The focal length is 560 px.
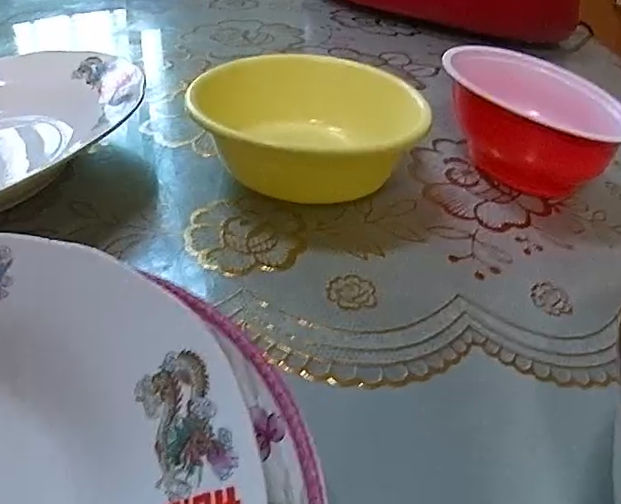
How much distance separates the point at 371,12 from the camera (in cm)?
56.9

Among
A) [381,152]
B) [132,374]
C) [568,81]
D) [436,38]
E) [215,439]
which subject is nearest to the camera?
[215,439]

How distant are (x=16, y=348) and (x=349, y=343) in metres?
0.117

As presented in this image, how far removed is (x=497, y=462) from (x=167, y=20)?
491 mm

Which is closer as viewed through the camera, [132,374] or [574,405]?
[132,374]

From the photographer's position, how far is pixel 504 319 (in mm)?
224

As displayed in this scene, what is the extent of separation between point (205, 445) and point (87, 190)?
7.45 inches

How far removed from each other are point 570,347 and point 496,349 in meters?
0.037

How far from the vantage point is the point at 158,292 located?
155 mm

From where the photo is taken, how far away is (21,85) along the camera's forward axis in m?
0.326

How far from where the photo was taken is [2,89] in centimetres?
32.3

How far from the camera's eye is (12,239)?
172 millimetres

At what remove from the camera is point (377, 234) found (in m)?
0.258

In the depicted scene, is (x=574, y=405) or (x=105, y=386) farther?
(x=574, y=405)

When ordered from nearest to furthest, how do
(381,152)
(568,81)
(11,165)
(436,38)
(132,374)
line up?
(132,374)
(381,152)
(11,165)
(568,81)
(436,38)

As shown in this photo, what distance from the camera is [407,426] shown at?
0.590 ft

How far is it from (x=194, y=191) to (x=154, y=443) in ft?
0.538

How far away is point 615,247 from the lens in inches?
11.03

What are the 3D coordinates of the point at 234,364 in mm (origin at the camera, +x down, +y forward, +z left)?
(29, 143, 20)

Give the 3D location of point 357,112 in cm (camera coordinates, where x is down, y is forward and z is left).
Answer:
(-7.8, 30.6, -2.7)

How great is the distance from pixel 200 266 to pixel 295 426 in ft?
0.349

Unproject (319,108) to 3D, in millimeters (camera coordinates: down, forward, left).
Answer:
(-83, 314, -7)

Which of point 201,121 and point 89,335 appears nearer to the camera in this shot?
point 89,335
